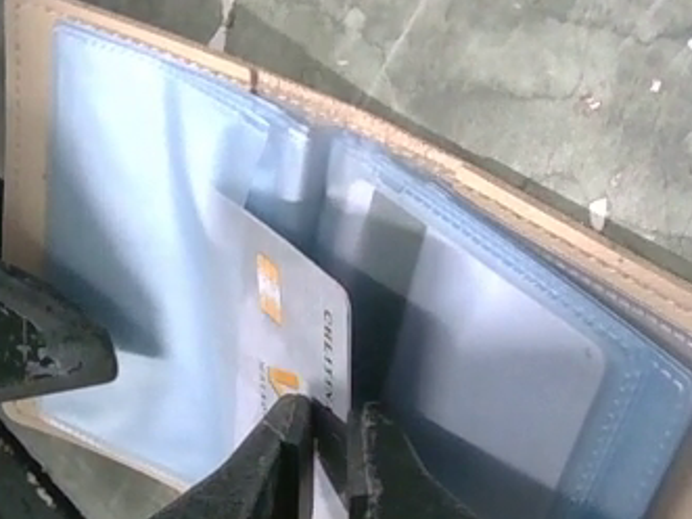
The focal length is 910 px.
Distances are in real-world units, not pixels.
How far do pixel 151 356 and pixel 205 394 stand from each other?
0.050 feet

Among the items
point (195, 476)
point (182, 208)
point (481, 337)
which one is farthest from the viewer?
point (195, 476)

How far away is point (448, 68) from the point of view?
0.14 meters

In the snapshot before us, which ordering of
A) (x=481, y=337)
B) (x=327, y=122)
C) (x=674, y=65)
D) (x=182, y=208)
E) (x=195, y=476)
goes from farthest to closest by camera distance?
1. (x=195, y=476)
2. (x=182, y=208)
3. (x=327, y=122)
4. (x=481, y=337)
5. (x=674, y=65)

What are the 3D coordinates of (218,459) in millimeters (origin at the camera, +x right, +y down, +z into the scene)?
(-27, 43, 194)

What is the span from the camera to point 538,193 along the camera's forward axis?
0.13 meters

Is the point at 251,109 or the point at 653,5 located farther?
the point at 251,109

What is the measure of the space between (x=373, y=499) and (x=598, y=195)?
5.4 centimetres

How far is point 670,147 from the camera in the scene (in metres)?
0.11

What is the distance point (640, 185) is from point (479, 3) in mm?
35

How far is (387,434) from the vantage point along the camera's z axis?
122 mm

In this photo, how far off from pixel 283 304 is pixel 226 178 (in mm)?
27

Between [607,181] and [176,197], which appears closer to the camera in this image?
[607,181]

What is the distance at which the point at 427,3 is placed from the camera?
0.450ft

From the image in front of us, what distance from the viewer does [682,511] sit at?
119 mm

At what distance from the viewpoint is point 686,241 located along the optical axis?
0.379 feet

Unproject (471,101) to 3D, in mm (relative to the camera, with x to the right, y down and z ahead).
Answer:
(19, -23, 135)

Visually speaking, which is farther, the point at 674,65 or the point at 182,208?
the point at 182,208

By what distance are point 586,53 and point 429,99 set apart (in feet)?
0.09

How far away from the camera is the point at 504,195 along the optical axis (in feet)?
0.44

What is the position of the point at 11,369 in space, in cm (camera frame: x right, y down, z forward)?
(-6.8, 2.3, 18.6)

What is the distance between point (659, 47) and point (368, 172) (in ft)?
0.17

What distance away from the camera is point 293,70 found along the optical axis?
0.530ft
